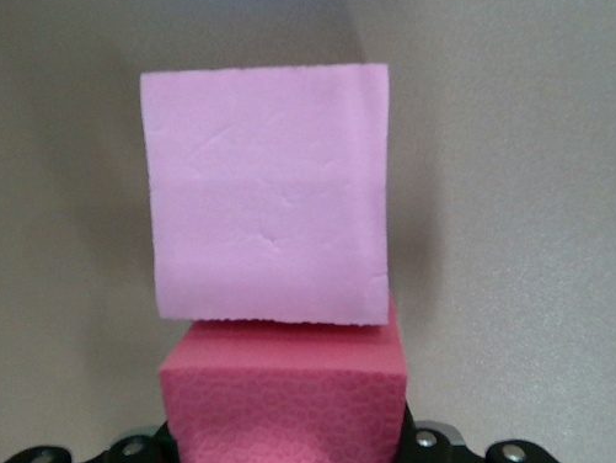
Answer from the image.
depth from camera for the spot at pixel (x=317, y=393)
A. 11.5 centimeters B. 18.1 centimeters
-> A
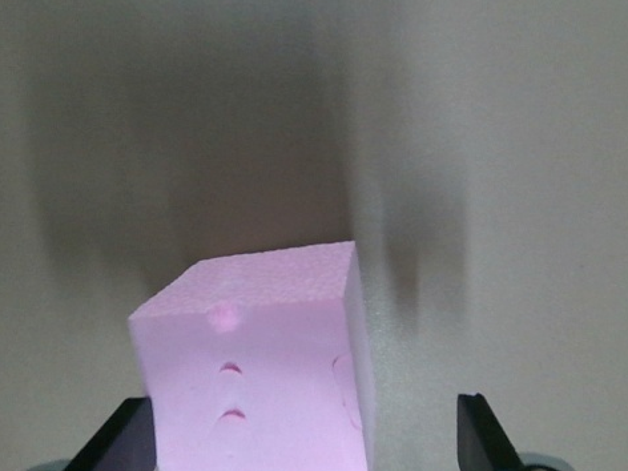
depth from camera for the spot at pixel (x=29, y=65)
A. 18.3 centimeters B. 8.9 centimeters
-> A
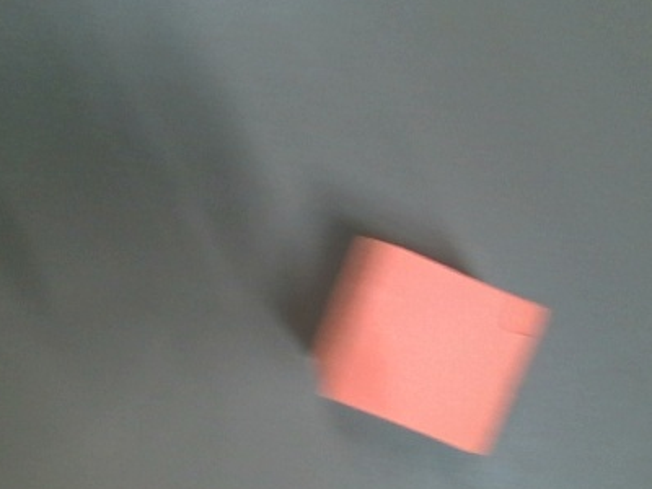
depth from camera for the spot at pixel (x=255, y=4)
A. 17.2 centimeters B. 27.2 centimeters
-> B
